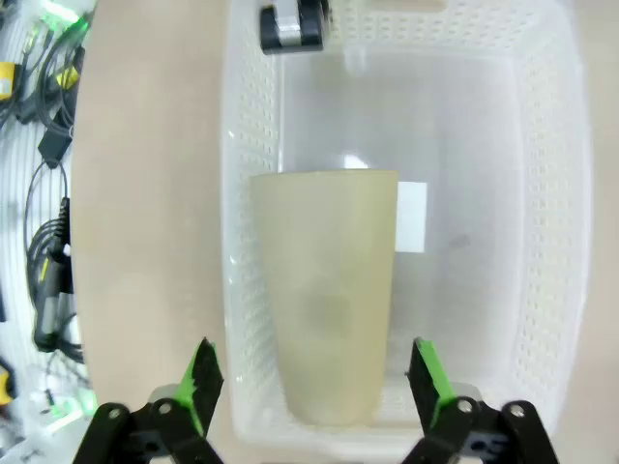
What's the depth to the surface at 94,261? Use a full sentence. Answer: In this image, the depth of the surface at 94,261 is roughly 11.6 in.
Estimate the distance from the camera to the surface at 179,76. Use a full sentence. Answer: By my estimate, the surface at 179,76 is 10.3 in from the camera.
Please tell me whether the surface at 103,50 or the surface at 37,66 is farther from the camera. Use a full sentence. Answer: Comparing the surface at 103,50 with the surface at 37,66, the object at greater depth is the surface at 37,66.
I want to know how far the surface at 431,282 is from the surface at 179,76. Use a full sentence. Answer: The straight-line distance between the surface at 431,282 and the surface at 179,76 is 10.4 in.
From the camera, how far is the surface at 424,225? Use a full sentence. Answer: The range from the camera to the surface at 424,225 is 9.7 in.
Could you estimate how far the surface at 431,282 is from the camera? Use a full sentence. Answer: The range from the camera to the surface at 431,282 is 9.8 in.
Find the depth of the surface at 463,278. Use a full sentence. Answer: From the lens, the surface at 463,278 is about 9.6 in away.
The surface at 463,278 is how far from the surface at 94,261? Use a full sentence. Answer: From the surface at 94,261 to the surface at 463,278 it is 12.9 in.
